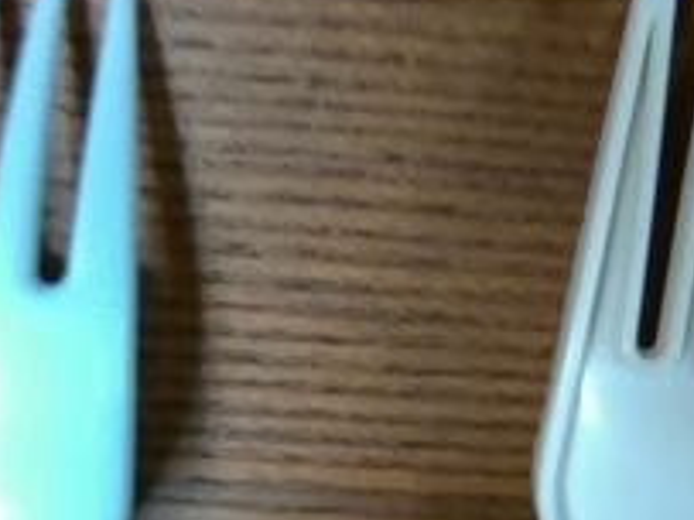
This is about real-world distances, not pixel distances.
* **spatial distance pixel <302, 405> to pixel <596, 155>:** 1.3 inches.
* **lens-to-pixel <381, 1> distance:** 3.6 inches.
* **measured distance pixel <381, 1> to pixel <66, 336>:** 1.4 inches.
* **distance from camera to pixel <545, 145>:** 3.5 inches.
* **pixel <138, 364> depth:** 3.9 inches.
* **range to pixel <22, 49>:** 3.6 inches.
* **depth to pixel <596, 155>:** 3.5 inches.
